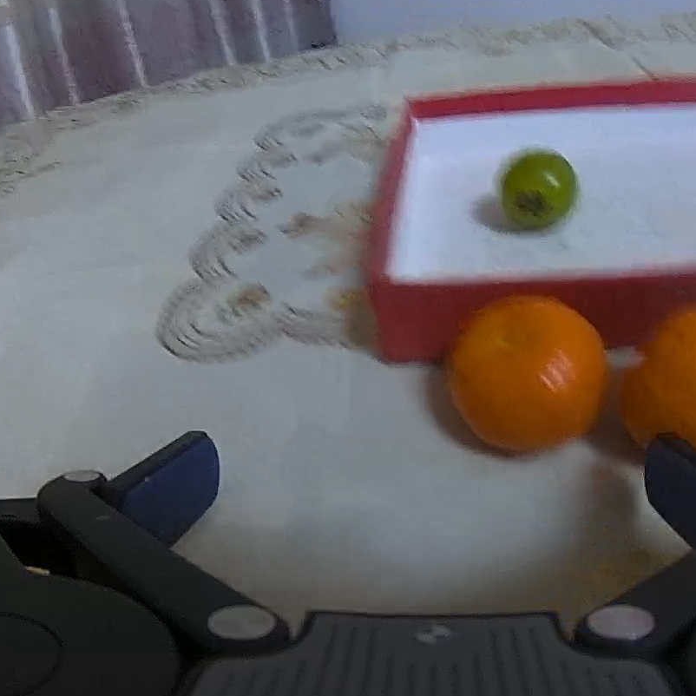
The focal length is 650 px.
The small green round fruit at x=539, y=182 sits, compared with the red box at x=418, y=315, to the right in the photo.
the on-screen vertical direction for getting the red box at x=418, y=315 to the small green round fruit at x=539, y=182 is up
